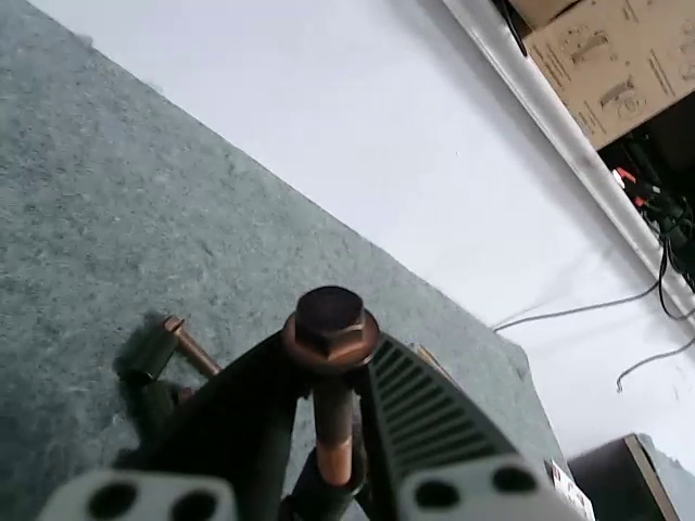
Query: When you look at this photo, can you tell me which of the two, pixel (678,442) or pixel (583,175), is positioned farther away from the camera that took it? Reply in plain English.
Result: In this photo, of pixel (678,442) and pixel (583,175), the more distant one is pixel (678,442).
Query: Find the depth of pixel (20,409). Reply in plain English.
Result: From the lens, pixel (20,409) is about 0.220 m away.
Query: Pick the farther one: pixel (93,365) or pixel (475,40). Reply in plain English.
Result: Of pixel (93,365) and pixel (475,40), the camera is farther from pixel (475,40).
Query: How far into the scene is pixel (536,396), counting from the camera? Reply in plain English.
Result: The camera sees pixel (536,396) at a depth of 0.785 m.
